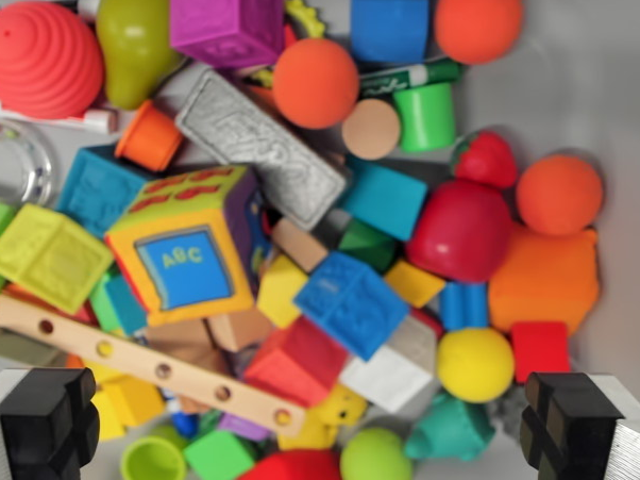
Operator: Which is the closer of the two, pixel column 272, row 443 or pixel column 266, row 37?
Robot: Closer: pixel column 266, row 37
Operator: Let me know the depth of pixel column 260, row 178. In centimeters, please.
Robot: 39.1 centimeters, roughly.
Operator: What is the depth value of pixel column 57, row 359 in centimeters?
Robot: Depth: 44.1 centimeters.
